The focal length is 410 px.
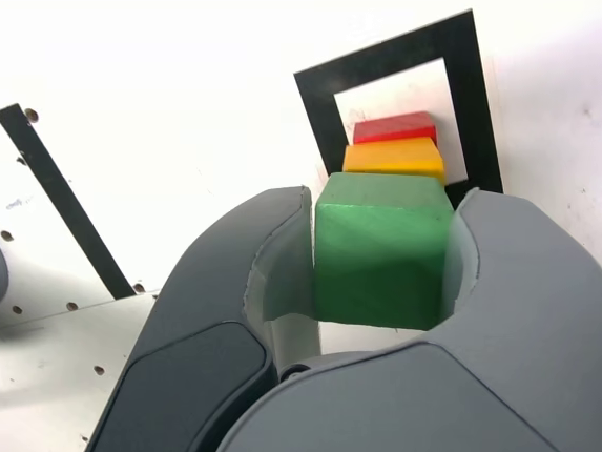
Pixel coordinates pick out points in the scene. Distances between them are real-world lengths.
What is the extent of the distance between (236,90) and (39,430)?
39.3 centimetres

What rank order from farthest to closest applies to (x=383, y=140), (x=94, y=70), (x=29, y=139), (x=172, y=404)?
(x=29, y=139), (x=94, y=70), (x=383, y=140), (x=172, y=404)

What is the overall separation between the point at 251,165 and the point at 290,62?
6.5 centimetres

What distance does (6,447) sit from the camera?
0.426 m

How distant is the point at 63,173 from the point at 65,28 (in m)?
0.091

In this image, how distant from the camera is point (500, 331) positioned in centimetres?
6.2

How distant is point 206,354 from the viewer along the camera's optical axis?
2.73 inches

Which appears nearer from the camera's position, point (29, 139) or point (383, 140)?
point (383, 140)

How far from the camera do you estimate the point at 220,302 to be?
0.079 m

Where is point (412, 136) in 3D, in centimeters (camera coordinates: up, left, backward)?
(4.2, -5.3, -19.2)

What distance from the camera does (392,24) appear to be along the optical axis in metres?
0.212

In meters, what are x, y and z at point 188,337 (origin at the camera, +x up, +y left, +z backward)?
(-0.020, 0.020, -0.073)

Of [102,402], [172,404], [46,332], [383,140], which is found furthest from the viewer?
[102,402]

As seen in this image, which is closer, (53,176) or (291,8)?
(291,8)

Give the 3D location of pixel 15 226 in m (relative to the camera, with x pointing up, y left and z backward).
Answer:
(0.000, 0.208, -0.301)

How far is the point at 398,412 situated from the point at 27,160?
0.304 m

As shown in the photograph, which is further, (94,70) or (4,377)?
(4,377)

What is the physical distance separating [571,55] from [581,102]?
0.026 m

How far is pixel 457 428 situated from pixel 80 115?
276mm

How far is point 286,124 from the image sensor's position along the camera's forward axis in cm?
24.2

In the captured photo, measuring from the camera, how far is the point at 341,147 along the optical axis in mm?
243

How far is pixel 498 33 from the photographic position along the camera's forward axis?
0.206 m

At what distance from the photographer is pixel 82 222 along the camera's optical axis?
0.291 meters
